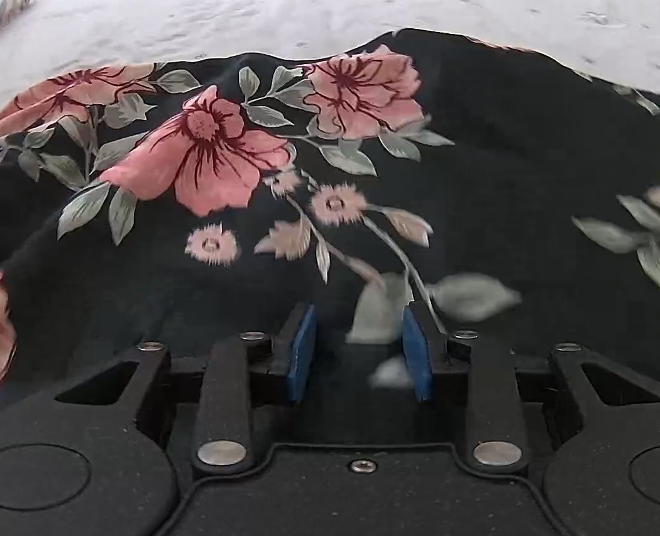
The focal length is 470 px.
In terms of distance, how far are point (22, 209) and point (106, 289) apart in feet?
0.254

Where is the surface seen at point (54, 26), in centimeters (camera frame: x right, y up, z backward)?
(-40.9, 32.7, -52.5)

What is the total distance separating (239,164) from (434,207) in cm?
9.7

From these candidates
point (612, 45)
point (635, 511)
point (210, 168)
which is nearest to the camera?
point (635, 511)

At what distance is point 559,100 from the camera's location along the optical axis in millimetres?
255

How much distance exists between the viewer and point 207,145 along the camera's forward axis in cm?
22.6

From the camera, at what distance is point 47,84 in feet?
0.784

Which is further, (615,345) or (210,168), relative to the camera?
(210,168)

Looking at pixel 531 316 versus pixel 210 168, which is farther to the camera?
pixel 210 168

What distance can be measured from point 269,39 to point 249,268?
27.5cm

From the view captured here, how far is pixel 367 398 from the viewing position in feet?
0.484

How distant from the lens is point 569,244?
0.185 meters

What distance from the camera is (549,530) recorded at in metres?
0.046

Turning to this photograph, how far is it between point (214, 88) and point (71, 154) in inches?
3.52

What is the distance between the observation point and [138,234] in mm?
197

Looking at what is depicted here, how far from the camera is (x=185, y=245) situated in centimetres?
19.5

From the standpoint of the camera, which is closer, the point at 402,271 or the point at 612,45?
the point at 402,271

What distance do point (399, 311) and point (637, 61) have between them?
37.8cm

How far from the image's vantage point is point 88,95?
240 millimetres

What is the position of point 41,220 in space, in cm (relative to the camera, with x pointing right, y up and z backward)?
(-14.8, 1.9, -20.6)

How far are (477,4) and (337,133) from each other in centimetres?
34.0

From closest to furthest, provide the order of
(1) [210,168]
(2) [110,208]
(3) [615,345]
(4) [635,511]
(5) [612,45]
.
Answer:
(4) [635,511] → (3) [615,345] → (2) [110,208] → (1) [210,168] → (5) [612,45]

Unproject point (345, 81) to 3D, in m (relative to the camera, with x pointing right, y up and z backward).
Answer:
(0.008, 0.113, -0.269)
